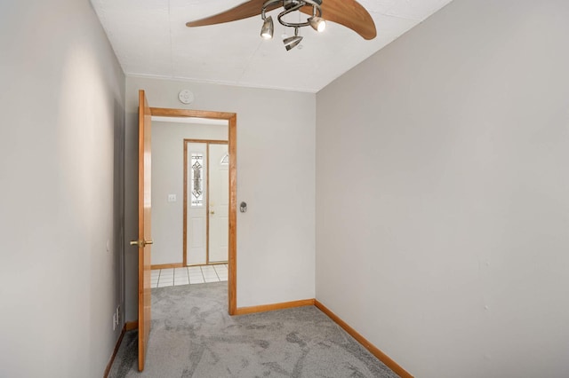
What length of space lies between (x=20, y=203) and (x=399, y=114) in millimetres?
2260

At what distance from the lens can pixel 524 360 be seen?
1.56 m

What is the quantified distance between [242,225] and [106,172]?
1.53 metres

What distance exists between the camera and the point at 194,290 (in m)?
4.33

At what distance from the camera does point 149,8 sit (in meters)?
2.01

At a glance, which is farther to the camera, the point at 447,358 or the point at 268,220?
the point at 268,220

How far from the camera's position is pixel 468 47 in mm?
1858

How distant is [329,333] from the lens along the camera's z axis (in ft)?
10.2

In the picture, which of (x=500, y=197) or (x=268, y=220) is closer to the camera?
(x=500, y=197)

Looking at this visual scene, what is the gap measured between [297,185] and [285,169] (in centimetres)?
23

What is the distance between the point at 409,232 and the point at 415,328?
661mm

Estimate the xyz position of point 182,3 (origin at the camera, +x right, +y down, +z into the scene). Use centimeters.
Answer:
(-60, -110, 196)

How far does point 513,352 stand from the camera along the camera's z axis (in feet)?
5.28

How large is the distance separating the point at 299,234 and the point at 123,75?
2.41 meters

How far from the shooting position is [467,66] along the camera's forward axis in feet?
6.13

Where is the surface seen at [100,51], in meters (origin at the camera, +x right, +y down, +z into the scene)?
(-1.23, -0.91, 2.19)

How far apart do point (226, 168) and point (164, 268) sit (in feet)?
6.43

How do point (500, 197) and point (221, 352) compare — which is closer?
point (500, 197)

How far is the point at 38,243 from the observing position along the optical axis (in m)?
1.25

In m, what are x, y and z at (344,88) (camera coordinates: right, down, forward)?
(0.58, -0.98, 3.21)

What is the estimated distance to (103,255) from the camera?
232cm

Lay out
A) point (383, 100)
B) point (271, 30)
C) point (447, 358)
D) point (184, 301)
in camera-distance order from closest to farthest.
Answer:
point (271, 30)
point (447, 358)
point (383, 100)
point (184, 301)

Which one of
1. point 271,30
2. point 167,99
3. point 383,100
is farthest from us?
point 167,99
